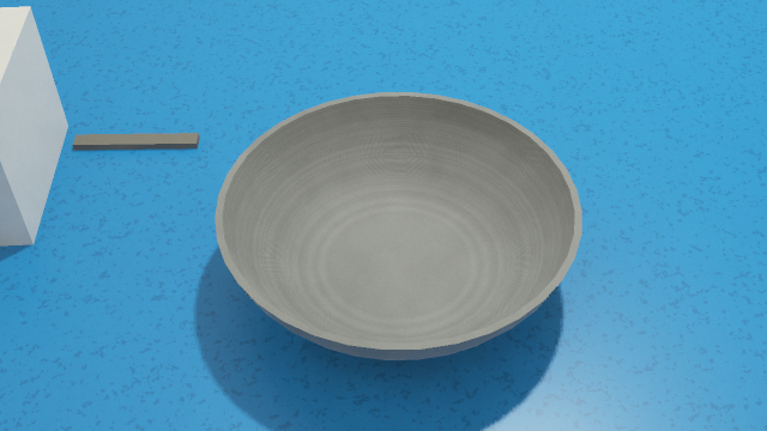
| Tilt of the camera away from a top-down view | 45° |
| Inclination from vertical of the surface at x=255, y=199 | 34° |
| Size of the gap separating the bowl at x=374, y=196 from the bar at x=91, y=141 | 6.4 cm |
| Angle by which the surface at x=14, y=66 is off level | 90° |
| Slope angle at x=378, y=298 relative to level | 0° |
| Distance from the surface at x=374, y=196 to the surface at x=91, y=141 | 15.0 cm |
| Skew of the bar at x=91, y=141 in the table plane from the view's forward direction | 90° |
